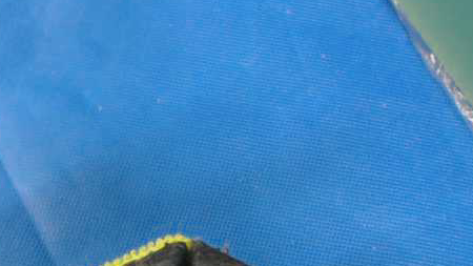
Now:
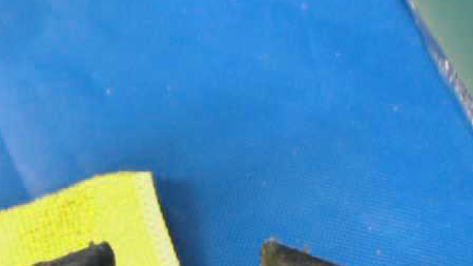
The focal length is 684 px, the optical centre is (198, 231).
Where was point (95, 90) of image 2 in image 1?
[87, 107]
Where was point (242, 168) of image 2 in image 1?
[234, 174]
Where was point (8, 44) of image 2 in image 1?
[2, 69]
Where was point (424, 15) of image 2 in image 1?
[409, 10]
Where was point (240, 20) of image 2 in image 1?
[225, 29]
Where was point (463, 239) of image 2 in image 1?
[459, 230]
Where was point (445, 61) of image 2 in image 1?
[430, 54]
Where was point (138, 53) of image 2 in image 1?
[127, 68]
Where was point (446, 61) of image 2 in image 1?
[432, 54]
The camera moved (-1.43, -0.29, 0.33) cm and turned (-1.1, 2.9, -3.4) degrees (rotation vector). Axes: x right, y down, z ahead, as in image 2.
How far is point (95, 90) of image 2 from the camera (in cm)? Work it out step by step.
Same point in image 1: (87, 107)
Lens distortion: small
With the camera's turn undone = (87, 107) rotated by (1.1, -2.9, 3.4) degrees = (59, 85)
Parallax in x = 59 - 95 = -36 px
Pixels from centre = 59 - 198 = -139 px
Depth = (focal length · move right - pixels from centre · move ahead) / parallax = (684 · (-1.43) - (-139) · 0.33) / (-36) = (-978.12 - (-45.87)) / (-36) = -932.25 / (-36) = 25.9 cm
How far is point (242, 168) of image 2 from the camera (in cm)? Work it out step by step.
Same point in image 1: (234, 174)
Lens distortion: small
With the camera's turn undone = (234, 174) rotated by (1.1, -2.9, 3.4) degrees = (203, 162)
Parallax in x = 203 - 242 = -39 px
Pixels from centre = 203 - 198 = 5 px
Depth = (focal length · move right - pixels from centre · move ahead) / parallax = (684 · (-1.43) - 5 · 0.33) / (-39) = (-978.12 - 1.65) / (-39) = -979.77 / (-39) = 25.1 cm
